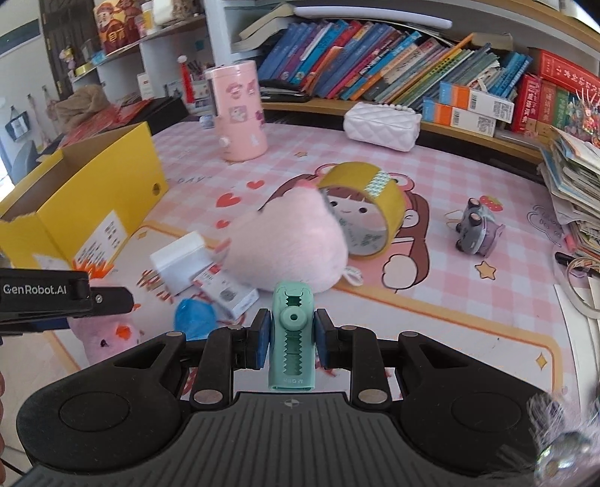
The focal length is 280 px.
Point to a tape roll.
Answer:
(369,210)

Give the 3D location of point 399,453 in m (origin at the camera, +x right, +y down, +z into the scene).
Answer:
(0.020, 0.037, 0.038)

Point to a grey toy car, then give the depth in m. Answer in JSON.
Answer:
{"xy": [474, 229], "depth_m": 0.227}

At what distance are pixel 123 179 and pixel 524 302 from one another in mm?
468

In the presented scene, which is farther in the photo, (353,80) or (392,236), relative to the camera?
(353,80)

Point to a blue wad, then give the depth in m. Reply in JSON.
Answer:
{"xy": [195, 317], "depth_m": 0.196}

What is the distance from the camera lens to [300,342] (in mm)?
118

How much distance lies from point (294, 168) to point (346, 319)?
0.259 m

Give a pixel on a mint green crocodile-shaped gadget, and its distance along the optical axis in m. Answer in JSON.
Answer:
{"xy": [291, 333], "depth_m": 0.120}

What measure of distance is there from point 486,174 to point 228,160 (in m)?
0.431

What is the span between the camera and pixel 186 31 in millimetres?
734

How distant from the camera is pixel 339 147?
17.57 inches

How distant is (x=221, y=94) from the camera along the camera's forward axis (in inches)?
14.13

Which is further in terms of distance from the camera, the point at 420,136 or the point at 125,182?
the point at 420,136

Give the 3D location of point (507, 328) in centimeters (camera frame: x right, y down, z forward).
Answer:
(18.8, 6.9, 18.1)

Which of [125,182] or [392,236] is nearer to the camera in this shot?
[392,236]

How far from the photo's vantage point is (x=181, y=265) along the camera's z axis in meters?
0.232

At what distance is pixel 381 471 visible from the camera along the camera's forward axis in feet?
0.114

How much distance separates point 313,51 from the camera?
1.621 ft

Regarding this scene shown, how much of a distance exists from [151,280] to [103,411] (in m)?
0.245

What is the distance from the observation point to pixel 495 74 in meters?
0.337
